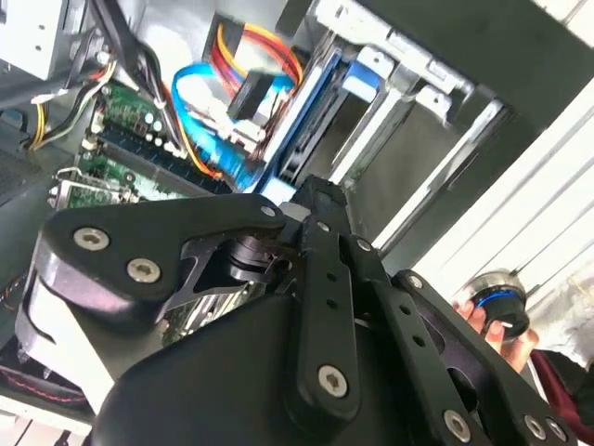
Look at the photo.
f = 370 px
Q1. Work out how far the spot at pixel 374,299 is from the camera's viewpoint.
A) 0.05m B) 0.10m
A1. B) 0.10m

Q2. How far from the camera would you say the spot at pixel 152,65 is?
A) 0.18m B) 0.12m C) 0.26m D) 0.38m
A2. C) 0.26m

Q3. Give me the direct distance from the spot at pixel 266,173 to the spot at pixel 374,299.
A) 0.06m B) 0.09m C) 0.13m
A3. C) 0.13m

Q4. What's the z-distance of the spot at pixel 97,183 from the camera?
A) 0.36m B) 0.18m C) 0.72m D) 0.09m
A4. A) 0.36m

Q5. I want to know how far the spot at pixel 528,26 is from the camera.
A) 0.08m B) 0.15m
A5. B) 0.15m

